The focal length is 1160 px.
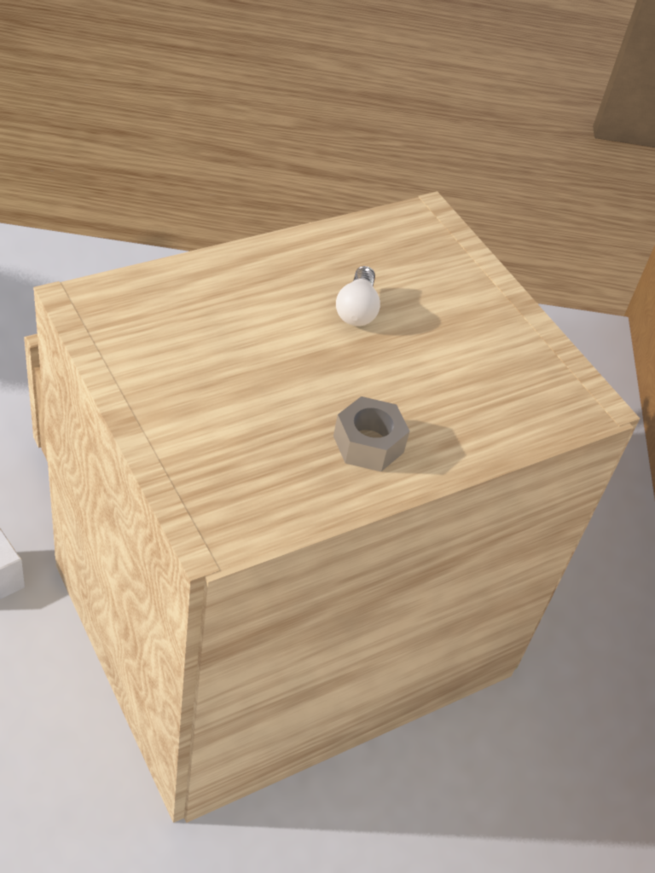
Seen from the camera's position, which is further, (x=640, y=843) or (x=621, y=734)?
(x=621, y=734)

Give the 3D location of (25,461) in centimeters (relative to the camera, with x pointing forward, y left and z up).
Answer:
(89.3, 23.3, -1.9)

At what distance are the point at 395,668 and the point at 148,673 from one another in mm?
151

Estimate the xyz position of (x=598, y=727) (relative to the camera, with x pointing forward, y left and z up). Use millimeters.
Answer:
(804, -188, -202)

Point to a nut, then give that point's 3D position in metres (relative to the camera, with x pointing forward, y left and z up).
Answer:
(377, 422), at (0.593, -0.025, 0.007)

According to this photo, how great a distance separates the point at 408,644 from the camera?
690 mm

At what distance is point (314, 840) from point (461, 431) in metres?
0.293

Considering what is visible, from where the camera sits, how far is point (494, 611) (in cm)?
71.8

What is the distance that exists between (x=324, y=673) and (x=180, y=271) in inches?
9.57

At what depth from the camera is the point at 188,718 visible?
624 mm

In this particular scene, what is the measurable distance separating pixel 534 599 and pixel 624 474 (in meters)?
0.266

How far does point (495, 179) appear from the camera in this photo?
254.0cm

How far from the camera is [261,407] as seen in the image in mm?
599

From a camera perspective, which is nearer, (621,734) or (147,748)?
(147,748)

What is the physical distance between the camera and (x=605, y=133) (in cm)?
268.4

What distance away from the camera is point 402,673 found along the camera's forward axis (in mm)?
719

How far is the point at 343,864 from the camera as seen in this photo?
718 millimetres

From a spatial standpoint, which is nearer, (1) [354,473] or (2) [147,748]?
(1) [354,473]
